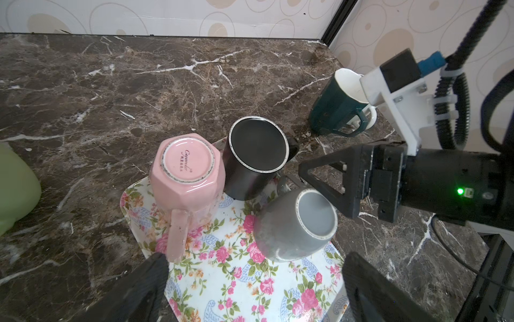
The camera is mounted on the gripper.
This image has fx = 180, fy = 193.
**Question:** Toward the pink mug at (186, 176): must the grey mug at (295, 226) shift left or right in the frame?
**Answer:** left

**Question:** Between the black mug at (259, 149) and the teal mug at (341, 106), which sits closer to the robot's fingertips?
**Answer:** black mug

**Question:** For moving the teal mug at (341, 106) to the grey mug at (295, 226), state the direction in the image: up or down.
**Answer:** down

**Question:** Horizontally in the image, is the teal mug at (341, 106) on the left or the right of the floral tray at (225, 284)?
**Answer:** right

**Question:** Take the floral tray at (225, 284) as the reference point: in the frame, is the pink mug at (186, 176) up or down from it?
**Answer:** up

**Question:** With the camera as the reference point, is the teal mug at (341, 106) closer or farther than the grey mug at (295, 226)?
**Answer:** farther

**Question:** quick depth q: does the teal mug at (341, 106) need to go farther from the cam or closer to the cam to get to the pink mug at (186, 176)?
**Answer:** closer

